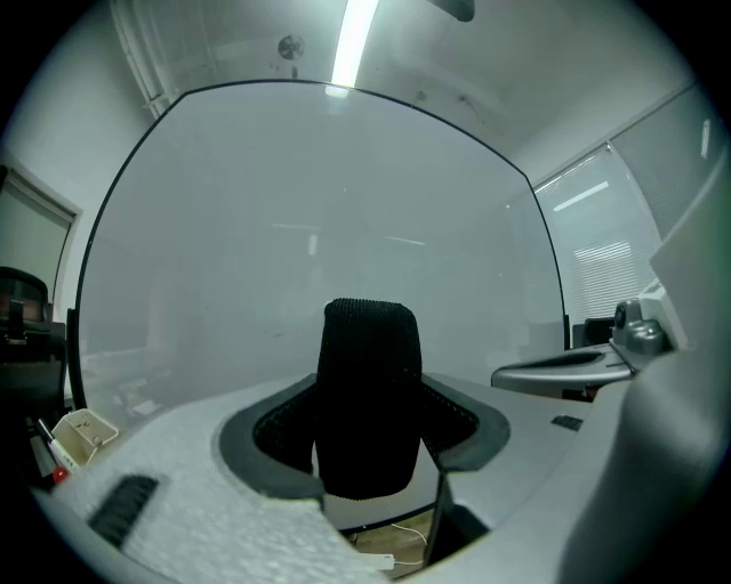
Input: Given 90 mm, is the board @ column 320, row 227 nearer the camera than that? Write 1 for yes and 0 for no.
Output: 0
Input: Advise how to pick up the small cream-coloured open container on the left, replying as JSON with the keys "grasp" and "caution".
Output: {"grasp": "pinch one of its upright side walls from above", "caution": "keep it level and avoid knocking the items beside it"}
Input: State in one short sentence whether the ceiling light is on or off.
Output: The ceiling light is on.
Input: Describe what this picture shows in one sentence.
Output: A fisheye view of an indoor room shows a large pale grey board with a dark edge behind an upright black textured piece, with a lit ceiling light above and window blinds on the right.
